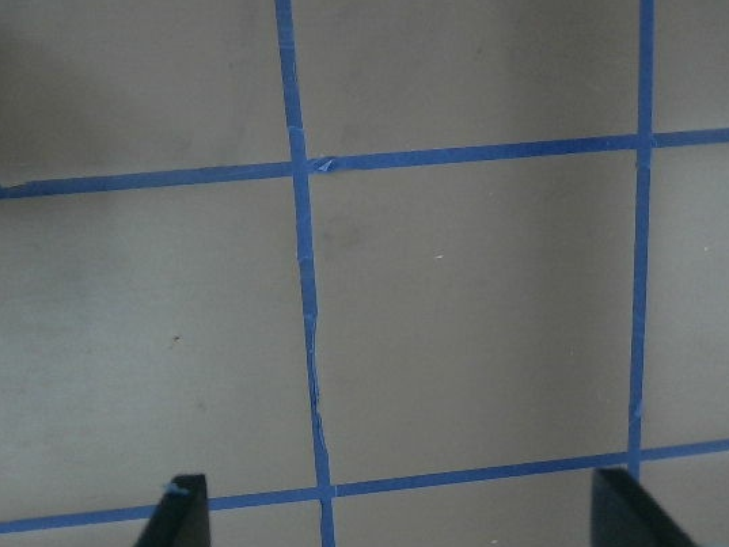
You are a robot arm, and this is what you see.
Estimate the true distance between the spot at pixel [610, 230] and the spot at pixel [356, 258]. (Unit: inches) Roughly is fine. Digits only.
Answer:
7
i need the depth for the spot at pixel [610, 230]
(Unit: inches) Roughly is fine. Digits only.
Answer:
18
How far does the spot at pixel [250, 492] lie from the point of view of this shot? (Unit: inches) Roughly is fine. Digits only.
Answer:
18
Along the viewing direction, how far away is the spot at pixel [455, 344]? (Unit: inches) Roughly is fine. Digits only.
Answer:
18
Distance between the spot at pixel [136, 215] and the spot at pixel [455, 344] please
(Unit: inches) Roughly is fine. Digits only.
Answer:
9
